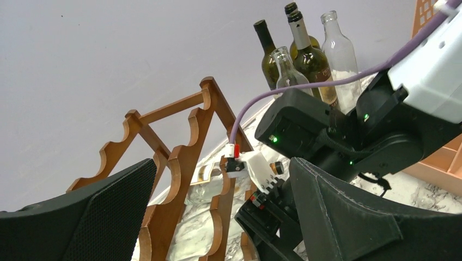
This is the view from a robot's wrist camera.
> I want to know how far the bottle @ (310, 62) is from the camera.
19.3 inches
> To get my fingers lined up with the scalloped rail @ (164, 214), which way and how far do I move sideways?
2.5 inches to the left
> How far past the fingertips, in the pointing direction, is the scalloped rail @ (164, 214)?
0.4 inches
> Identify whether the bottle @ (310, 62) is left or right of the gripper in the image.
right
